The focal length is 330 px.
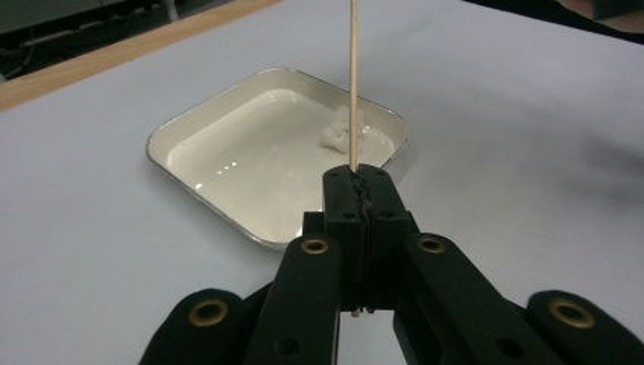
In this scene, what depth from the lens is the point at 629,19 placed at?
0.520 feet

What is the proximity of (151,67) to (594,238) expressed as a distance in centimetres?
39.7

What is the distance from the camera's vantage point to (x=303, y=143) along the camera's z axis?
10.07 inches

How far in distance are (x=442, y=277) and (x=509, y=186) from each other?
0.672ft

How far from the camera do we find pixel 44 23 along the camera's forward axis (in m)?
1.435

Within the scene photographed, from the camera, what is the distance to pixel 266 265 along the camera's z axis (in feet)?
0.618

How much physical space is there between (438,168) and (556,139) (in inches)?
4.53

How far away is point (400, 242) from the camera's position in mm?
77

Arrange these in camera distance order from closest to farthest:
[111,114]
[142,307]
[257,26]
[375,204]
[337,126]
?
[375,204] < [142,307] < [337,126] < [111,114] < [257,26]

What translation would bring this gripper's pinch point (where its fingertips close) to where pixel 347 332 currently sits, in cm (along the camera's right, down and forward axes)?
(0.3, 6.9, 5.2)

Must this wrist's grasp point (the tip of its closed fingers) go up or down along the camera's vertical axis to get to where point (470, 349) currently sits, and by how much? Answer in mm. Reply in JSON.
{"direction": "down", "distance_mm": 17}

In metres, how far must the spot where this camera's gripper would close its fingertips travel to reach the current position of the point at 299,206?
0.106

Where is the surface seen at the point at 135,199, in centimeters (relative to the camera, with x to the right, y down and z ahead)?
(-12.3, 1.2, 21.8)

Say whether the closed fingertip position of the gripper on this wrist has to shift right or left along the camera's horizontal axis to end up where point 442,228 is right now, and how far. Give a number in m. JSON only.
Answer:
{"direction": "right", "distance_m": 0.067}

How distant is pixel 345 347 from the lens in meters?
0.160

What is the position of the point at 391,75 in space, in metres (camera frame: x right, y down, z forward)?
(0.071, -0.108, 0.332)

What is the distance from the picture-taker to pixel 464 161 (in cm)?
24.9

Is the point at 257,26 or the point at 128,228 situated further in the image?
the point at 257,26

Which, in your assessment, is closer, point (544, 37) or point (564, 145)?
point (564, 145)

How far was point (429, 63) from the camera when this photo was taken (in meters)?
0.350

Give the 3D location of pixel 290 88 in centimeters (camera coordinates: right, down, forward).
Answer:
(-2.7, -8.5, 30.0)

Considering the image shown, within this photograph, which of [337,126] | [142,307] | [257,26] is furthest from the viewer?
[257,26]

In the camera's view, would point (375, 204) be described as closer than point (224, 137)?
Yes

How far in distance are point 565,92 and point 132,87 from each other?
418mm

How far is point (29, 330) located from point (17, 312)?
0.047 feet

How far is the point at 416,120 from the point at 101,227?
0.246 metres

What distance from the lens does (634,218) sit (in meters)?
0.218
